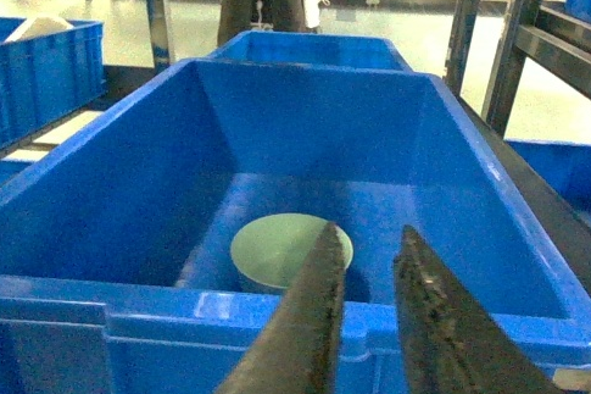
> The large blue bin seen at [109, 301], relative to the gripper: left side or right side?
left
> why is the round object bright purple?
it isn't purple, it's a pale green.
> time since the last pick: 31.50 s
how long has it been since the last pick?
31.50 s
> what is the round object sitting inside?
it's sitting inside the big blue bin.
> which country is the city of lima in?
peru
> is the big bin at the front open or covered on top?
open on top
